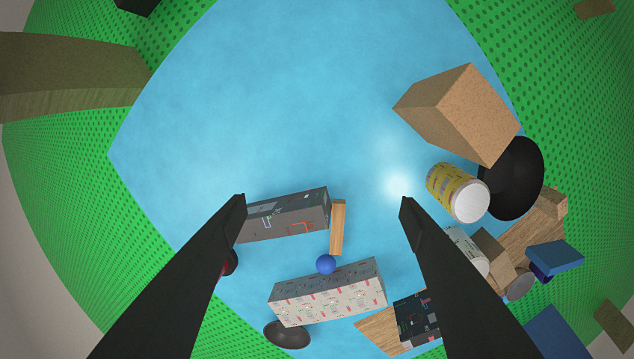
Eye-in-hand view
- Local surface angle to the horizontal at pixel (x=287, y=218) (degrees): 0
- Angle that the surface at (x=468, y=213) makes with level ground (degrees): 0
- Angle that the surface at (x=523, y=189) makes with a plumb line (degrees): 27
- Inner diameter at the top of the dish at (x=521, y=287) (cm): 9.1
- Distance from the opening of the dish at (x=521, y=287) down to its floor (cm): 3.9
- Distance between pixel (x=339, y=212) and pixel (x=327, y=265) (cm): 10.7
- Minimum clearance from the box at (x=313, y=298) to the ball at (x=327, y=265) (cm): 0.7
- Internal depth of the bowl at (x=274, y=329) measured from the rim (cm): 2.8
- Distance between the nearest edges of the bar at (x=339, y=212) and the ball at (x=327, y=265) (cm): 0.6
